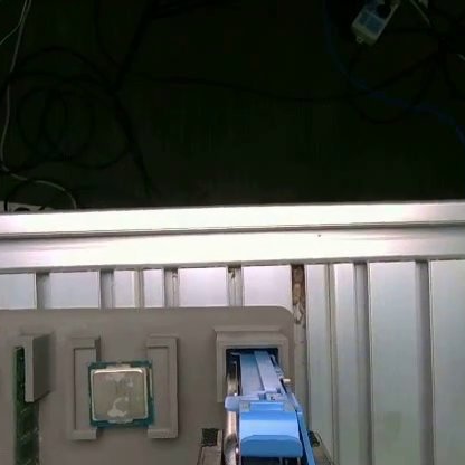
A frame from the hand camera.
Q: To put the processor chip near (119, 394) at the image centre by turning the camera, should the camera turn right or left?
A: Left
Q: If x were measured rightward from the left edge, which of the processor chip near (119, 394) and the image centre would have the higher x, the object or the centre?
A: The centre
